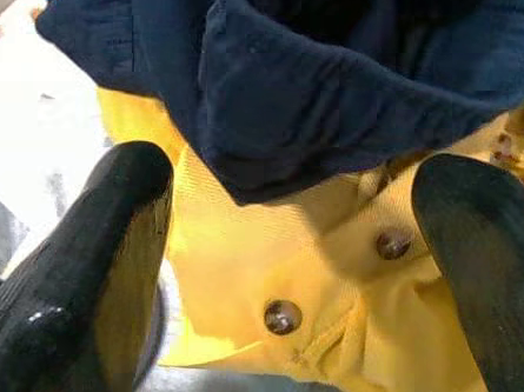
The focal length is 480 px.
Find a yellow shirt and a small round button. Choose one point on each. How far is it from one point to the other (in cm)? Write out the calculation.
Yellow shirt: at (379, 336), depth: about 16.4 cm
Small round button: at (283, 317), depth: about 17.7 cm
Offset across the image: about 3.3 cm
Depth offset = 17.7 - 16.4 = 1.3 cm
Distance = sqrt(offset across the image^2 + depth offset^2) = sqrt(3.3^2 + 1.3^2) = 3.5 cm
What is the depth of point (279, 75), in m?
0.10
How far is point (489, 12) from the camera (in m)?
0.14
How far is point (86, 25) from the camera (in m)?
0.16
